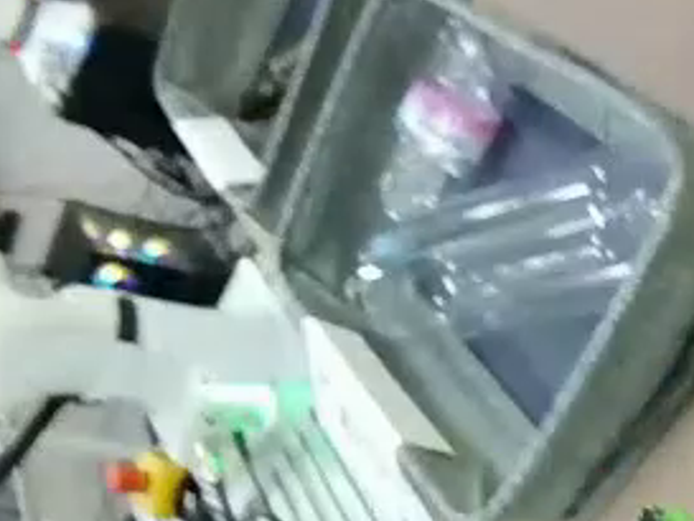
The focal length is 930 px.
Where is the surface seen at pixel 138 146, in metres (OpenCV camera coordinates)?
(-0.371, -0.208, 1.624)

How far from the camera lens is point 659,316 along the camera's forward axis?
37.8 cm

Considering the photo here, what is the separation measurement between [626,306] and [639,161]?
0.433 ft

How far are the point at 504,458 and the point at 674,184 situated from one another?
0.642 feet

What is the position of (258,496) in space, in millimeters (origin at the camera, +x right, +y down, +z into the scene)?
(-85, 223, 857)

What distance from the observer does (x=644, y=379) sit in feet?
1.32

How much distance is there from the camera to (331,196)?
595 millimetres

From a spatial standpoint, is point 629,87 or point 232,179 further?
point 232,179

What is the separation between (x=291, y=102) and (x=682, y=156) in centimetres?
31.6

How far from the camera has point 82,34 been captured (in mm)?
1476

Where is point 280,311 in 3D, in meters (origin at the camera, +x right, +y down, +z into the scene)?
(-0.064, 0.049, 0.903)

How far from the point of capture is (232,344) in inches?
33.53

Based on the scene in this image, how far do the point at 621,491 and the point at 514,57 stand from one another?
254mm

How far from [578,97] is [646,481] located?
212 millimetres

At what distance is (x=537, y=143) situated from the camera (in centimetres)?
53.2

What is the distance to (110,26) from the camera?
1467 mm

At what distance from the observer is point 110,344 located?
84.2 centimetres

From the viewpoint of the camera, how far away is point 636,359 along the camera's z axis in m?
0.39

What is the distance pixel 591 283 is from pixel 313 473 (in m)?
0.41
